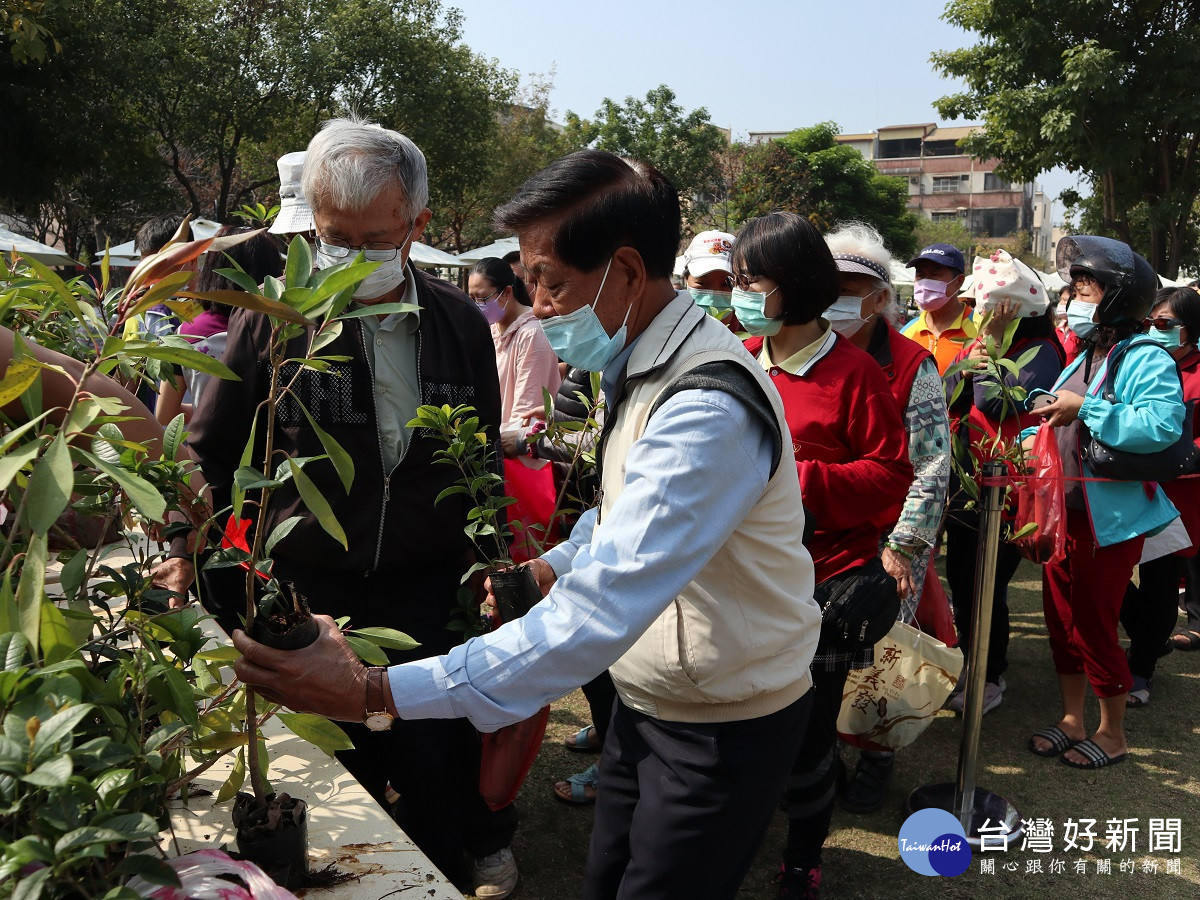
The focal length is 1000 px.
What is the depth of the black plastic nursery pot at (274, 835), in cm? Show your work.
Opposite edges: (283, 792), (283, 887)
Real span ≈ 14.1 cm
Apparent span = 887 − 792 = 95 px
Distance from the camera = focal length × real span / apparent span = 1000 × 14.1 / 95 = 148.4 cm
